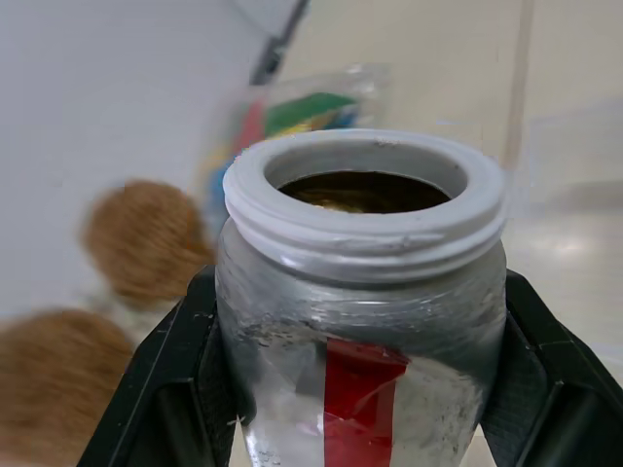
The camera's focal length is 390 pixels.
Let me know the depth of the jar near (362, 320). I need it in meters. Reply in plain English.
Somewhere near 0.055 metres.
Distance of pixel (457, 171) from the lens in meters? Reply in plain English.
0.066 metres.
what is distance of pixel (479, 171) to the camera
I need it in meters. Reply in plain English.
0.064 metres from the camera.
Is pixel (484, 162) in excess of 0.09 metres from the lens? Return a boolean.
false
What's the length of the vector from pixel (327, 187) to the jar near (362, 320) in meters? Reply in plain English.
Roughly 0.028 metres in a straight line.
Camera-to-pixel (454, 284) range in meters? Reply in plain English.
I'd say 0.057 metres.
